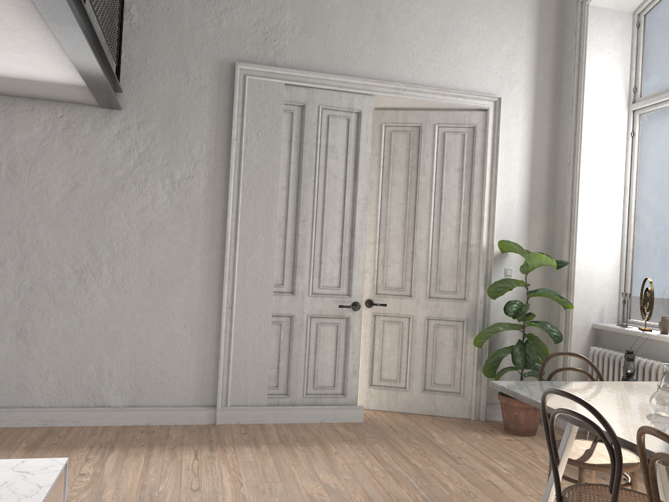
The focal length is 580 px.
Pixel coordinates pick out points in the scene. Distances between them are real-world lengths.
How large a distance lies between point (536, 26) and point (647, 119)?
4.31 feet

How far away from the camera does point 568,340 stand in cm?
507

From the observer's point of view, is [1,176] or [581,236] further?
[581,236]

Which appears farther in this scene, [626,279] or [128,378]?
[626,279]

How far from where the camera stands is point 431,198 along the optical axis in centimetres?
533

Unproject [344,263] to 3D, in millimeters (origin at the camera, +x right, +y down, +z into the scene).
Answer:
(87, 61, 4987)

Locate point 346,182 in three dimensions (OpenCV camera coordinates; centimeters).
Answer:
(10, -63, 498)

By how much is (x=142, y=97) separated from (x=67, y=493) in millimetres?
2890

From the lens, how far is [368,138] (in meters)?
5.01

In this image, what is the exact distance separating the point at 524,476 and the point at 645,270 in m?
2.21

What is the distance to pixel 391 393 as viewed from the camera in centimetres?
537

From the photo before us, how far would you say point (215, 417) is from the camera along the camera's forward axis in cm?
467

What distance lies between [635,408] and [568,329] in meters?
2.57

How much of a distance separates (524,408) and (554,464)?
245 cm

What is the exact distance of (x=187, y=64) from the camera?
463 centimetres

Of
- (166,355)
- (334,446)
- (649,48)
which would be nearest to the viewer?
(334,446)

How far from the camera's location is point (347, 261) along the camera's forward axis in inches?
196

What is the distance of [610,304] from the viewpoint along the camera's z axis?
16.9 ft

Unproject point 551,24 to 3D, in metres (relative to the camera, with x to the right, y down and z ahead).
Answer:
(2.03, -2.16, 5.40)

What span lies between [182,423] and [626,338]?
12.1 feet

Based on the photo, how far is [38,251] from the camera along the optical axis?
438 centimetres

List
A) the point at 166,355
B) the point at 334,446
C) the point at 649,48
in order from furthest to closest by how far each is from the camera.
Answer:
the point at 649,48 → the point at 166,355 → the point at 334,446

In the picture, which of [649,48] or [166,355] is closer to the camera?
[166,355]
